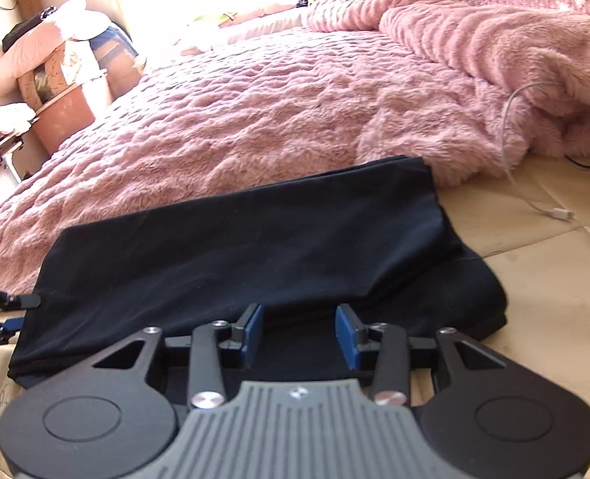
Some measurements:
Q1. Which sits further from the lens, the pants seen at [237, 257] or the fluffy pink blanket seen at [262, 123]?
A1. the fluffy pink blanket

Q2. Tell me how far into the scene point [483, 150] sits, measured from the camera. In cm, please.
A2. 24.2 centimetres

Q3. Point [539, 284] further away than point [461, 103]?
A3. nope

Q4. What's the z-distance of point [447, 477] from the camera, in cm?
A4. 3.3 centimetres

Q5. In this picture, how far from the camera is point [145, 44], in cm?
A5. 175.7 centimetres

